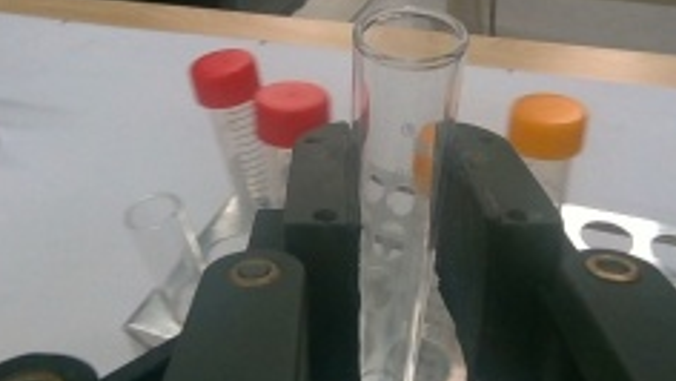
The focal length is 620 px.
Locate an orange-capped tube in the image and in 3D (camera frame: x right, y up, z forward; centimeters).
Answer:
(545, 127), at (5.4, 1.7, 16.2)

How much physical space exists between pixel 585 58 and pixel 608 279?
19.13 inches

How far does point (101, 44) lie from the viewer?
1.727 feet

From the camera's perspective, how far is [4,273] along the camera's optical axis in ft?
1.03

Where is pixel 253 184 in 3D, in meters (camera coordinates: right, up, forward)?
(-0.029, 0.002, 0.213)

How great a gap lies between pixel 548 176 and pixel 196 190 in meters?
0.23

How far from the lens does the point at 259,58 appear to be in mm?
490

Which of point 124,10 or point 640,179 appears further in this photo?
point 124,10

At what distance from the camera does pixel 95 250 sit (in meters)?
0.32

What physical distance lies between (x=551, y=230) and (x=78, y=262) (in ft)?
0.95

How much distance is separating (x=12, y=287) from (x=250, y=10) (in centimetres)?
166.6

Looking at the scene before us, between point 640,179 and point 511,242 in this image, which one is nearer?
point 511,242

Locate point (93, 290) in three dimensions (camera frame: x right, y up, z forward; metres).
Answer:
(-0.117, -0.048, 0.301)

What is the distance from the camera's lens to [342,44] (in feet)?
1.80

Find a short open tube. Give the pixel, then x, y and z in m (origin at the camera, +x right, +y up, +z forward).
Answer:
(158, 227), at (-0.047, -0.010, 0.165)

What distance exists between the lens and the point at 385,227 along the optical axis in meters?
0.09

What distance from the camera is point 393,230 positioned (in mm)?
93

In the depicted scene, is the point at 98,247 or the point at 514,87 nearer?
the point at 98,247

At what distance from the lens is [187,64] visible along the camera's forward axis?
0.49m
